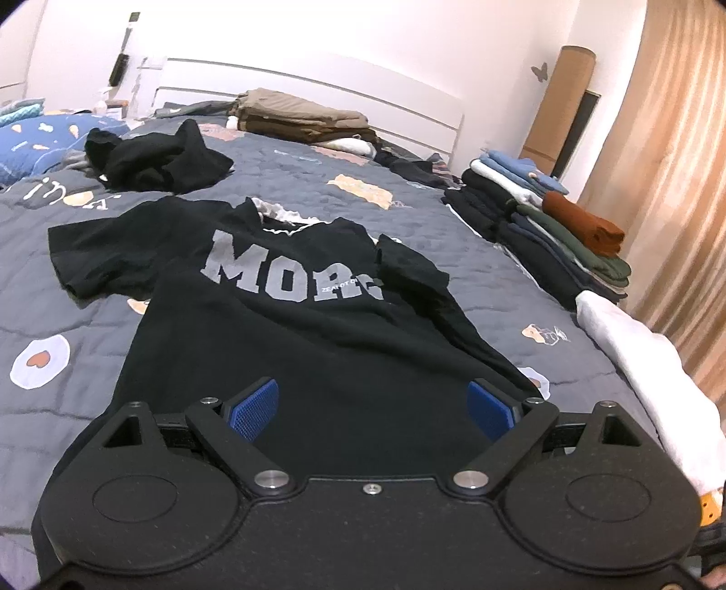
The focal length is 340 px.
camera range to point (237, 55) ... 1.3 m
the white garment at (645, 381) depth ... 0.5 m
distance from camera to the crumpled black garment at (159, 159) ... 0.5 m
